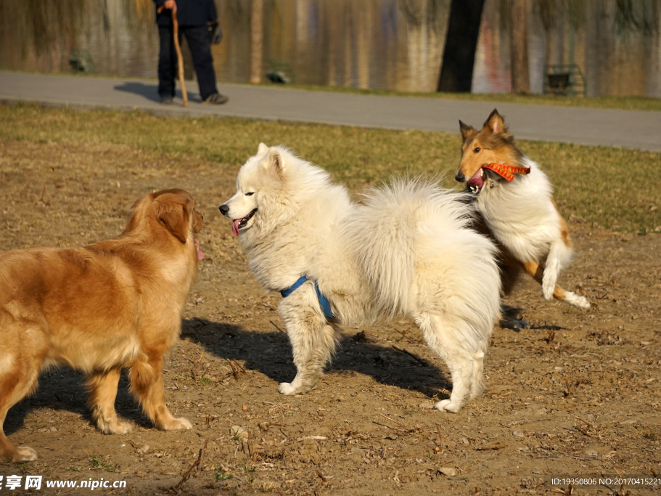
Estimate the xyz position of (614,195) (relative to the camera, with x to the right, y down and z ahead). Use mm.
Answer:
(4088, -753, 10391)

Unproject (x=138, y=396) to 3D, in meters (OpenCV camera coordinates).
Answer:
(-1.14, 0.88, 4.35)

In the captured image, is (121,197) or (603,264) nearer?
(603,264)

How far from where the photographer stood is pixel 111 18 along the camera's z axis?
2360cm

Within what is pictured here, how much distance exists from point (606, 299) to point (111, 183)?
7032 mm

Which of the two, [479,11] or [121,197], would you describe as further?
[479,11]

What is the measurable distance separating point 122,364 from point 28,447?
0.67 meters

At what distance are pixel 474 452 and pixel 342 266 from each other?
4.92ft

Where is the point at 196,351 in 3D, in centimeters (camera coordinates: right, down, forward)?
(-108, 84, 589)

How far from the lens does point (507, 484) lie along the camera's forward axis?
3.83m

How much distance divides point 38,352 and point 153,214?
44.2 inches

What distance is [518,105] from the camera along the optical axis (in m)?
17.5

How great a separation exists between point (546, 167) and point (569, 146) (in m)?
1.63

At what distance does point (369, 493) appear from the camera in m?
3.79

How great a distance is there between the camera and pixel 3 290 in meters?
3.80

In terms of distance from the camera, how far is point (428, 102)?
18.1 metres

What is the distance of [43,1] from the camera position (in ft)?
60.4

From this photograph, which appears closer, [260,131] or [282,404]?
[282,404]

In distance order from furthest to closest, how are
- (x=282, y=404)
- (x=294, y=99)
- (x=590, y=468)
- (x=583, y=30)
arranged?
(x=583, y=30) > (x=294, y=99) > (x=282, y=404) > (x=590, y=468)

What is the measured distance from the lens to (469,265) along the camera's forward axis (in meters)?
4.62

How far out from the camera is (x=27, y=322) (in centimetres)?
382

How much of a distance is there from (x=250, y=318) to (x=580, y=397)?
10.1 feet

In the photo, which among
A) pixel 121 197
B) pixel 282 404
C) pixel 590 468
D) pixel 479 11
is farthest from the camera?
pixel 479 11
